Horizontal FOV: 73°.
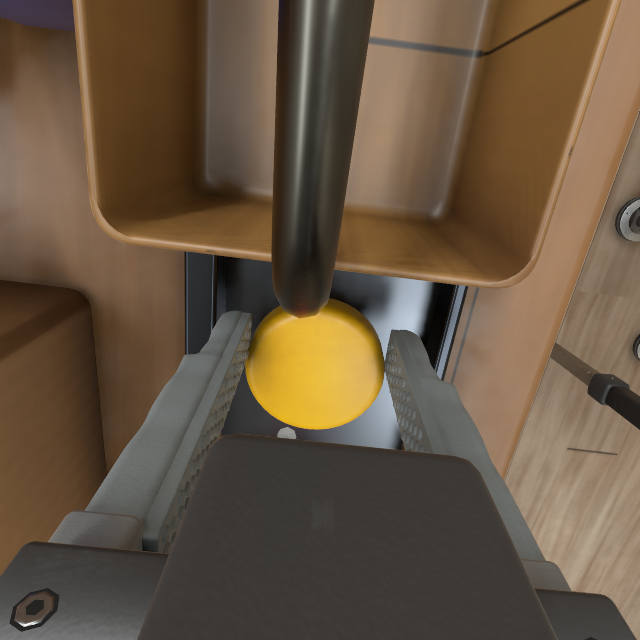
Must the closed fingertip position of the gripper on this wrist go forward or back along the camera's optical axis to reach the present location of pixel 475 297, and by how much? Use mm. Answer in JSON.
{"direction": "forward", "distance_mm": 46}

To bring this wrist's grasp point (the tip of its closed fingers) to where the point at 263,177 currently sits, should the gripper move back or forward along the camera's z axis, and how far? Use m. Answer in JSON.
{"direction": "forward", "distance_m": 0.024}

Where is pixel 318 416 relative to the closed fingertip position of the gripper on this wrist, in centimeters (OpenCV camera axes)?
(0.0, 3.0, 0.3)

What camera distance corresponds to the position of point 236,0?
0.550ft

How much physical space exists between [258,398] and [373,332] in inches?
2.04

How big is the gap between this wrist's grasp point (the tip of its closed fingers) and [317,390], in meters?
0.02

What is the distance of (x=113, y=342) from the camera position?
230mm

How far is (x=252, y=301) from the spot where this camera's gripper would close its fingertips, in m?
0.04

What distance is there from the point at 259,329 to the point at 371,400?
51 mm

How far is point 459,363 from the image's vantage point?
22.9 centimetres

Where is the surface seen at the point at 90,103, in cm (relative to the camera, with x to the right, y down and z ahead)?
(-5.5, -5.2, 10.4)

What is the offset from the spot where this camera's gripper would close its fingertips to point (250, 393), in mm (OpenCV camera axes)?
(-34, 28, 42)

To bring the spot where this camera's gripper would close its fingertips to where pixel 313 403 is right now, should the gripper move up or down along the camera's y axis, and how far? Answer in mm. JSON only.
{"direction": "down", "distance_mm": 25}

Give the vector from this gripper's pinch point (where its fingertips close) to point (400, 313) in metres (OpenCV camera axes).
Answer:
(0.036, -0.011, 0.023)

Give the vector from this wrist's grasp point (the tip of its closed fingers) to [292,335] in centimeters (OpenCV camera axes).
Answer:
(-1.0, -0.2, -1.0)

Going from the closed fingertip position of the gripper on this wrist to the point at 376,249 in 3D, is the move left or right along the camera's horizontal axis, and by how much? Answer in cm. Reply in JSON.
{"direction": "right", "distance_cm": 1.8}

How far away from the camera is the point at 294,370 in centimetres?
16.4

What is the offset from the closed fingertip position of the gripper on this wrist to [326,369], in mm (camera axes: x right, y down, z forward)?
(3, 11, -5)

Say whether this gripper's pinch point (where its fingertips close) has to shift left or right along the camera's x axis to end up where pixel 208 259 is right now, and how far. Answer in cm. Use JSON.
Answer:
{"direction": "left", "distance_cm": 4.2}

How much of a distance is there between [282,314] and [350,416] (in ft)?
0.16
